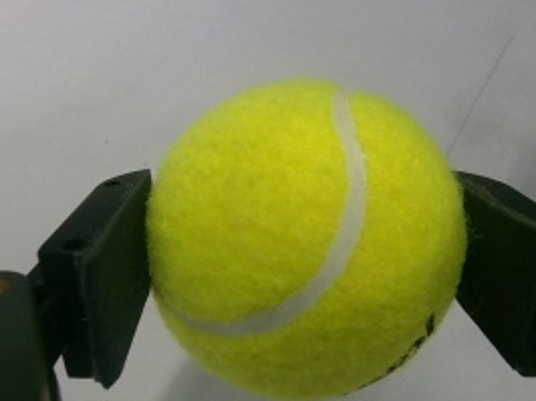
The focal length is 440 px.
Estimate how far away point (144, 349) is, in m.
0.161
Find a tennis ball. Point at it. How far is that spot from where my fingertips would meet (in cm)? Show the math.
Where the fingertips would meet: pixel (289, 220), depth ≈ 10.8 cm
Tennis ball: pixel (307, 232), depth ≈ 7.6 cm
Ahead = object depth - fingertip depth = 7.6 - 10.8 = -3.2 cm
Right of the fingertips ≈ 0.2 cm
Down from the fingertips ≈ 0.3 cm
Straight-line distance = sqrt(ahead^2 + right^2 + down^2) = sqrt((-3.2)^2 + 0.2^2 + 0.3^2) = 3.2 cm
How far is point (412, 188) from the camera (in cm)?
8.0
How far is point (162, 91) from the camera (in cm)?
21.5
